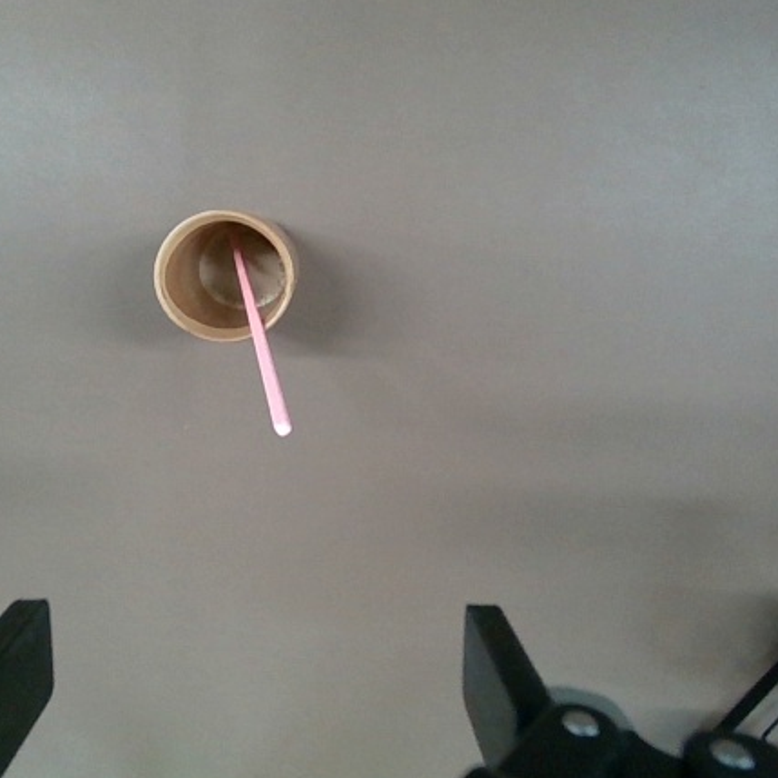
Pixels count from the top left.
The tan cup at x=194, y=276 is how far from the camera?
The depth is 50.9 centimetres.
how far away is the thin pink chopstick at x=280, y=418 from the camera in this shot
Looks like 35.0 centimetres.
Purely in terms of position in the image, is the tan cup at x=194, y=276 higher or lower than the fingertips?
In the image, the tan cup at x=194, y=276 appears higher than the fingertips.
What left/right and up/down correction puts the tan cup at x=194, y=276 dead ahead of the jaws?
7.0 centimetres left and 8.3 centimetres up.
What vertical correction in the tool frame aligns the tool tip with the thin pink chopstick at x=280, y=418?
Estimate: 1.2 centimetres up.
